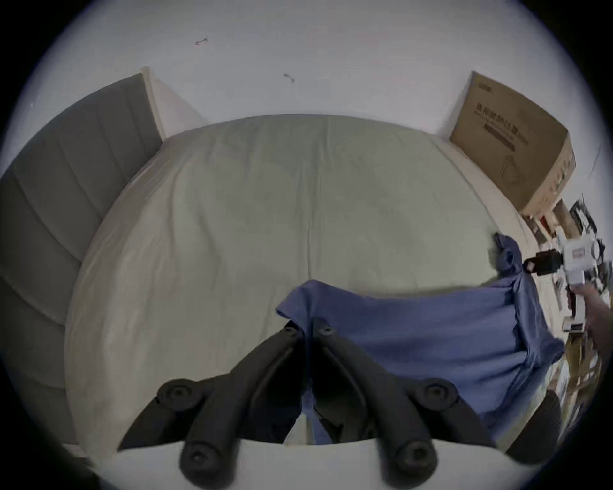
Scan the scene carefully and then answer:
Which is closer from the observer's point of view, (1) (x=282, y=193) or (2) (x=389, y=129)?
(1) (x=282, y=193)

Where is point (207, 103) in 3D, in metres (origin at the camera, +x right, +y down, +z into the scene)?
(-0.414, -0.592, 0.526)

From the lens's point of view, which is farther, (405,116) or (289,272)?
(405,116)

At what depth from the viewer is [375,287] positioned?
21.8 cm

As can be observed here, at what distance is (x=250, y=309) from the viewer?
0.649 feet

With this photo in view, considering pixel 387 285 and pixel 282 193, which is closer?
pixel 387 285

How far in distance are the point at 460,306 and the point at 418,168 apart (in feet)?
1.25

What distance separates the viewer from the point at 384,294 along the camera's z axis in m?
0.21

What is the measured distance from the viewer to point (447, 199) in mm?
342

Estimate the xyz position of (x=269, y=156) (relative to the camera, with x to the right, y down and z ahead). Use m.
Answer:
(-0.089, -0.215, 0.395)

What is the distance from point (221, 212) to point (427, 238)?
357mm

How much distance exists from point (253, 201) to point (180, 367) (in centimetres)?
27.4

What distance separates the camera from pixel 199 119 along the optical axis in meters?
0.57

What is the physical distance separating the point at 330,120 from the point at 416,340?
734mm

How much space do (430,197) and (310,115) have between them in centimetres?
57.7

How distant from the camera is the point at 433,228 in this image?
0.927ft

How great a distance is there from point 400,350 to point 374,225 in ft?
0.62

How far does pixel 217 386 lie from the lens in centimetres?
4.8

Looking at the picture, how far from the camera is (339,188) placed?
1.076ft

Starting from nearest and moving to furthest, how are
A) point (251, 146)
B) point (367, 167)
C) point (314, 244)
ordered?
point (314, 244)
point (367, 167)
point (251, 146)

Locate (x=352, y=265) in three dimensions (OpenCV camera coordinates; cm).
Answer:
(6.1, 2.6, 23.6)

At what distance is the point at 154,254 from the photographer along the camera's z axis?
0.23m

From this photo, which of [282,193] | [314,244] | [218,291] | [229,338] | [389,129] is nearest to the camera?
[229,338]
